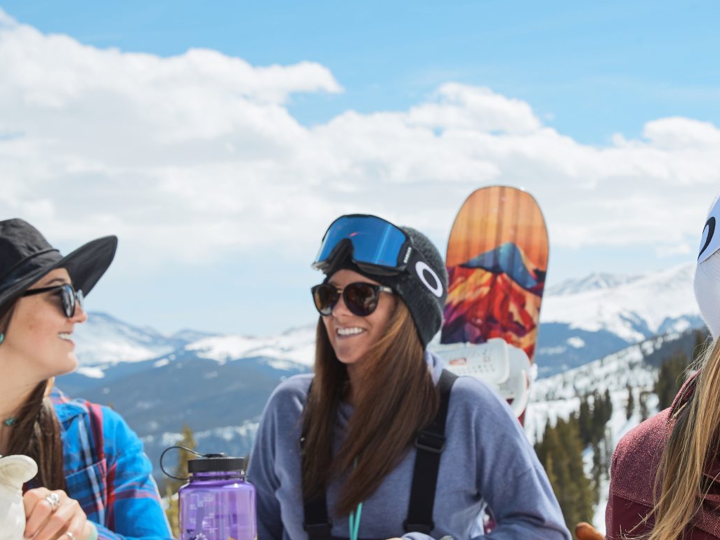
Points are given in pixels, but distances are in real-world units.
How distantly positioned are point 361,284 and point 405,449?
1.95 feet

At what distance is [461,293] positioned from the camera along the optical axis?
7.59 metres

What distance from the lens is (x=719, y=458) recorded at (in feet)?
6.38

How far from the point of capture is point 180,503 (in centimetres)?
244

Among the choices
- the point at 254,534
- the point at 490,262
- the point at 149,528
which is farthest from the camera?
the point at 490,262

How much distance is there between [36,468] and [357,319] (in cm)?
127

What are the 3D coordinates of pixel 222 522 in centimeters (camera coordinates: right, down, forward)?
(-34, 63, 255)

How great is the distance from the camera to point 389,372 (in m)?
3.45

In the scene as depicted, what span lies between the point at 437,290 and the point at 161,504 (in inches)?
48.3

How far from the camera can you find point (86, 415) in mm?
3391

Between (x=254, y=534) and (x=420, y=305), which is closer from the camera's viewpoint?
(x=254, y=534)

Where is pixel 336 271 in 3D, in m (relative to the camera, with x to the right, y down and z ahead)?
(-0.08, 0.01, 3.54)

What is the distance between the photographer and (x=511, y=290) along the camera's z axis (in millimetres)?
7571

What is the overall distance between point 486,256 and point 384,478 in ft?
14.7

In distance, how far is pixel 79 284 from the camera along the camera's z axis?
3572mm

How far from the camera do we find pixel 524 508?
3312mm

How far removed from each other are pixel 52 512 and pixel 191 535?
0.39 m

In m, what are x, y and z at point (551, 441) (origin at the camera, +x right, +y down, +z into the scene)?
(12.29, 10.99, 63.59)

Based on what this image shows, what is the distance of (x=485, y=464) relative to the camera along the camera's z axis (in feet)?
11.1

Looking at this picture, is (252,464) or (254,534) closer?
(254,534)

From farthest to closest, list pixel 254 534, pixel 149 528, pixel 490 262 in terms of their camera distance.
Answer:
1. pixel 490 262
2. pixel 149 528
3. pixel 254 534

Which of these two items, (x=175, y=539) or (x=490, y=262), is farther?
(x=490, y=262)

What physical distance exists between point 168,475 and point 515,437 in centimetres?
118
